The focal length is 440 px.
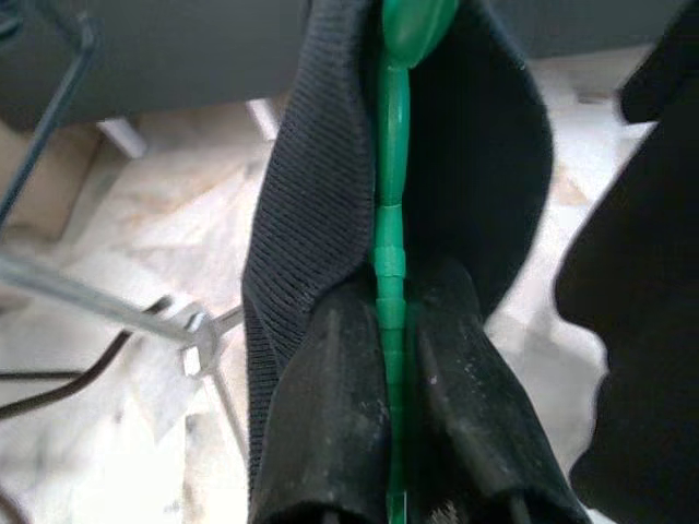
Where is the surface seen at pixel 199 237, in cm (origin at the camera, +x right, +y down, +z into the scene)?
(-34.2, -5.6, 100.4)

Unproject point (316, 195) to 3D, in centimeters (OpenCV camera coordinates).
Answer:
(-0.6, -1.3, 8.3)

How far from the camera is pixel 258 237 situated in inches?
3.75

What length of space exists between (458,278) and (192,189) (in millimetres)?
1094

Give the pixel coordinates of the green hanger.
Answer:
(389, 272)

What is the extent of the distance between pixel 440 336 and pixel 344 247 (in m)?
0.026

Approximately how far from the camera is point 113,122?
109.0 cm

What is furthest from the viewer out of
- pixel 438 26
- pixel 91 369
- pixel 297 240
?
pixel 91 369

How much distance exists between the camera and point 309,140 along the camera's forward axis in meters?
0.080

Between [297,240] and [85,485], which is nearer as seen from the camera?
[297,240]

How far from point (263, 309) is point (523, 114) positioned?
0.067m

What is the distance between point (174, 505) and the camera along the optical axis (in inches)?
28.76

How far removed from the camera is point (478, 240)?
0.334 feet

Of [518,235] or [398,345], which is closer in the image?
[398,345]

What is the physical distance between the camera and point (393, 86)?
0.242ft

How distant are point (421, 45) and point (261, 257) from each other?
2.06 inches

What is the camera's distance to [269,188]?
0.300 feet

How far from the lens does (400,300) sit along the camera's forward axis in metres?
0.079
